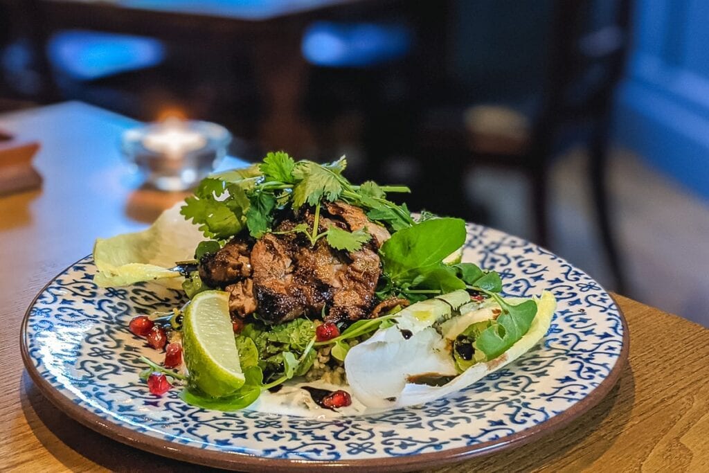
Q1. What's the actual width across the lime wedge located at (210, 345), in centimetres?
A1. 2.2 centimetres

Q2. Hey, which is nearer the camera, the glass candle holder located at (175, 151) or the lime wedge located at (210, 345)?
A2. the lime wedge

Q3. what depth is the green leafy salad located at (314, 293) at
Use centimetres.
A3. 55.8 centimetres

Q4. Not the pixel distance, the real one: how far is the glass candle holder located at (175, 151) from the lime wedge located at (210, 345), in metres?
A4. 0.337 metres

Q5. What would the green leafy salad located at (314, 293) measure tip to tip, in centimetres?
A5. 20.9 centimetres

